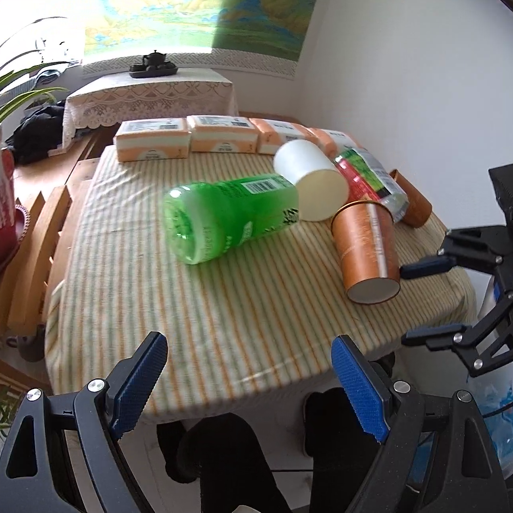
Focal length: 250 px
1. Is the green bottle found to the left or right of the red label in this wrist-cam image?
left
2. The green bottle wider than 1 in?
Yep
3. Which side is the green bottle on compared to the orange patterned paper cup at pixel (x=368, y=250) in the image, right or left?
left
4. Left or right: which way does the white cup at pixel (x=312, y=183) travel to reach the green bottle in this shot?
left
